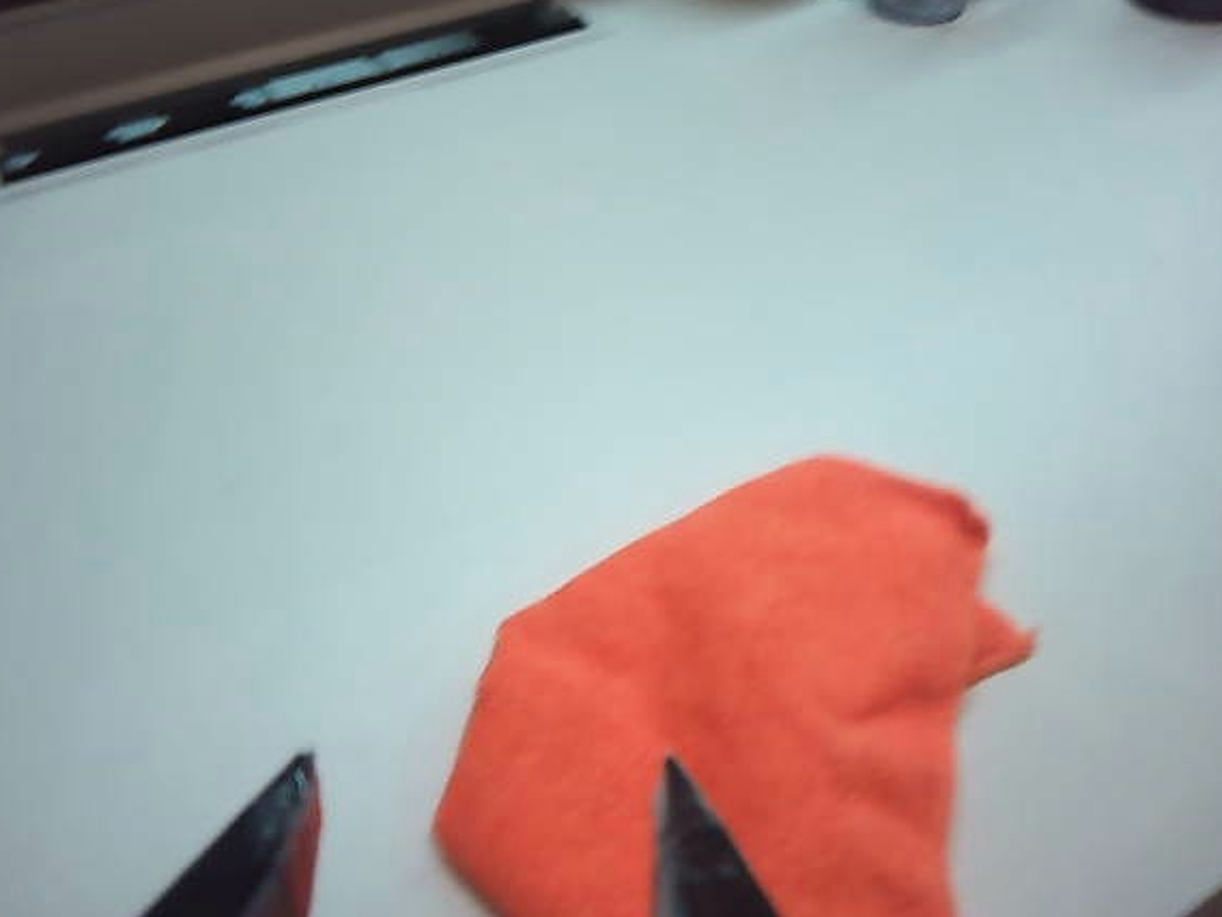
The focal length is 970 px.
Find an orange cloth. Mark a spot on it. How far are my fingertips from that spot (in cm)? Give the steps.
Where the fingertips would meet: pixel (484, 796), depth ≈ 9.5 cm
Orange cloth: pixel (777, 702), depth ≈ 28.9 cm
Ahead = object depth - fingertip depth = 28.9 - 9.5 = 19.4 cm
Right of the fingertips ≈ 6.8 cm
Down from the fingertips ≈ 5.0 cm
Straight-line distance = √(ahead² + right² + down²) = √(19.4² + 6.8² + 5.0²) = 21.2 cm
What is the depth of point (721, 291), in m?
0.46
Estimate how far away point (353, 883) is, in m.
0.28
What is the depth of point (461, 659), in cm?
32.8
